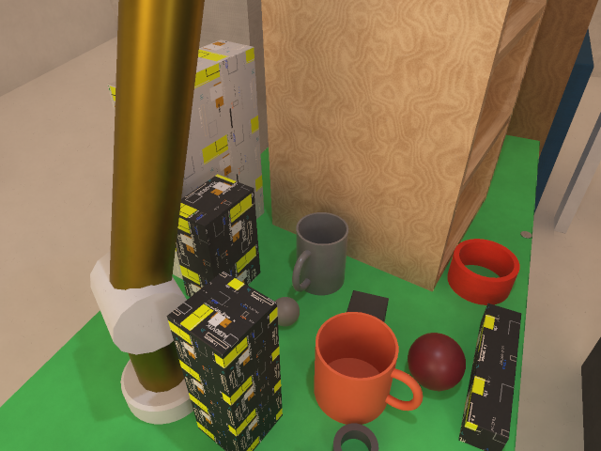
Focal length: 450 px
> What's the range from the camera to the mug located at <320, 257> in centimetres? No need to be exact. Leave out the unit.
62
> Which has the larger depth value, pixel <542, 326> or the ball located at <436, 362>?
pixel <542, 326>
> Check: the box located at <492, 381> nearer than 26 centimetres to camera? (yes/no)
no
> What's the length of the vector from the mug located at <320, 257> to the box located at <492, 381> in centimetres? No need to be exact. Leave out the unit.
25
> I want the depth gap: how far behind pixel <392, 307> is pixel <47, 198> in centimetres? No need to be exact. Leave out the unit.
142
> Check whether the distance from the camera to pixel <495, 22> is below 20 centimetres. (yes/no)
no
